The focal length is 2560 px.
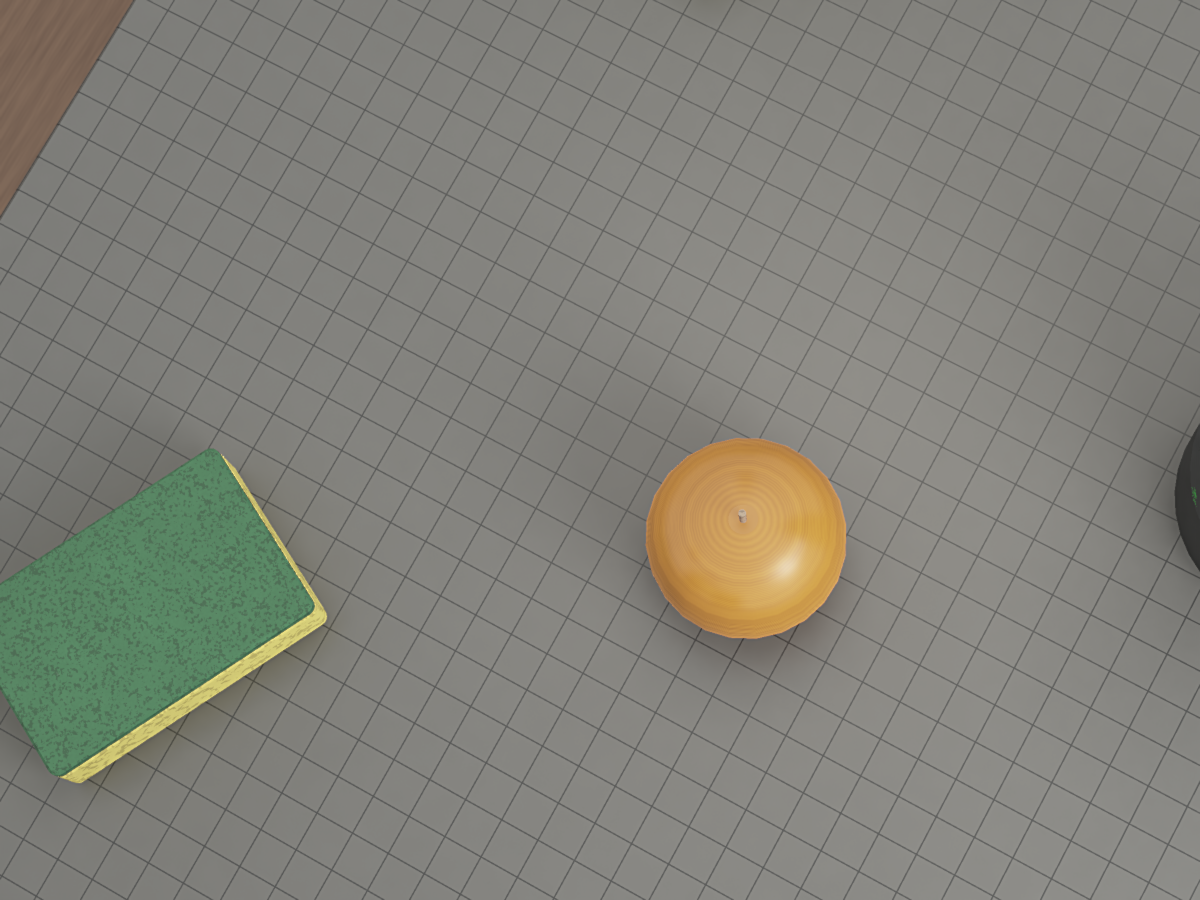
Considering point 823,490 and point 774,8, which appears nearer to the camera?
point 823,490

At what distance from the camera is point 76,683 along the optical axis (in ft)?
2.892

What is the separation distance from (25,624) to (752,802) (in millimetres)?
259

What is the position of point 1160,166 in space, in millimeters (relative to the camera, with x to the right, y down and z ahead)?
(201, -102, 920)

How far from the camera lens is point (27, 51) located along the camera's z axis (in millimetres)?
1771

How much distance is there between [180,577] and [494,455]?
11.9 cm

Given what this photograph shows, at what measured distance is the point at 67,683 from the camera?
882 millimetres

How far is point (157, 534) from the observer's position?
0.891 metres

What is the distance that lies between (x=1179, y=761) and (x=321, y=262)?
0.353 meters

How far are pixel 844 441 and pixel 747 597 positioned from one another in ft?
0.298

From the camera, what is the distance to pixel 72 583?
2.919 feet

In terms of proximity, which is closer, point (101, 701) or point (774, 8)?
point (101, 701)

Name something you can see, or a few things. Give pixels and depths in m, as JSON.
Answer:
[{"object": "sponge", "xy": [147, 616], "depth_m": 0.885}]

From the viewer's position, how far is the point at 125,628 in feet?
2.902

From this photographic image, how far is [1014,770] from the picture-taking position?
876 mm

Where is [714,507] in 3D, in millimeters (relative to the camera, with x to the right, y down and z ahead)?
(38, 19, 843)

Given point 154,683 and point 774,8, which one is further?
point 774,8

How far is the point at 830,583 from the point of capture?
85.8 cm
